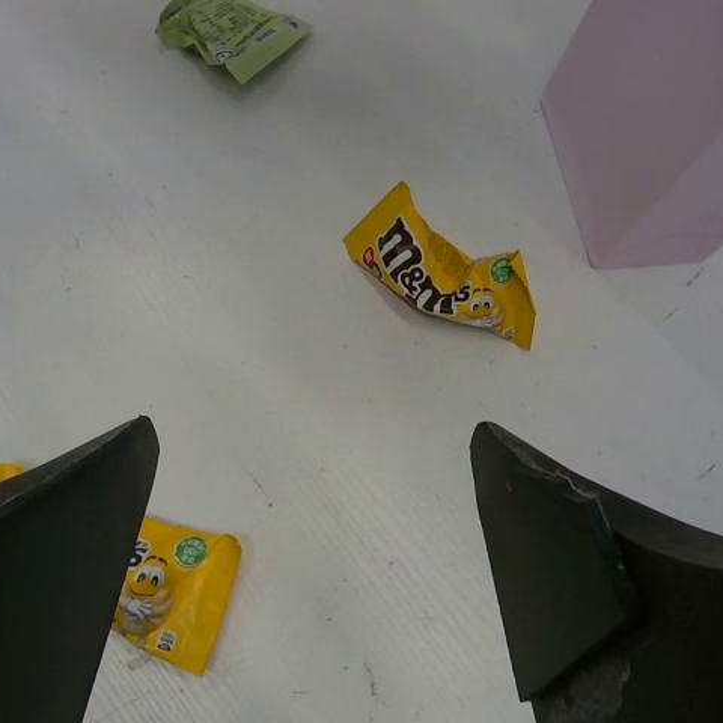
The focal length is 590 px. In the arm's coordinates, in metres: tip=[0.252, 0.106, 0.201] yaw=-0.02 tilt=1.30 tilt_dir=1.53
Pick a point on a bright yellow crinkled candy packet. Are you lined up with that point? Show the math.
Bright yellow crinkled candy packet: pixel (178, 583)
Where the gripper would land if it went straight down: (298, 539)
Offset right in the image ~ -0.060 m
Offset up in the image ~ -0.024 m
Image right, in the arm's axes = (cos(yaw), sin(yaw)) = (cos(-0.02), sin(-0.02)) = (1.000, -0.020)
Image up, in the arm's axes = (-sin(yaw), cos(yaw)) = (0.020, 1.000)
Move = offset right * image right + offset up * image up = -0.060 * (1.000, -0.020) + (-0.024) * (0.020, 1.000) = (-0.060, -0.023) m
Goal = tip + move = (0.252, 0.106) + (-0.060, -0.023) = (0.192, 0.083) m
Length of the move = sqrt((-0.060)**2 + (-0.023)**2) = 0.064 m
Lined up (within 0.02 m)? 0.064 >= 0.02, so no
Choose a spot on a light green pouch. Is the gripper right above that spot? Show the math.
Light green pouch: pixel (238, 36)
Where the gripper would land if it went straight down: (298, 539)
Offset right in the image ~ -0.057 m
Offset up in the image ~ 0.363 m
Image right, in the arm's axes = (cos(yaw), sin(yaw)) = (cos(-0.02), sin(-0.02)) = (1.000, -0.020)
Image up, in the arm's axes = (-sin(yaw), cos(yaw)) = (0.020, 1.000)
Move = offset right * image right + offset up * image up = -0.057 * (1.000, -0.020) + 0.363 * (0.020, 1.000) = (-0.050, 0.364) m
Goal = tip + move = (0.252, 0.106) + (-0.050, 0.364) = (0.202, 0.470) m
Length of the move = sqrt((-0.050)**2 + 0.364**2) = 0.367 m
Lined up (within 0.02 m)? 0.367 >= 0.02, so no
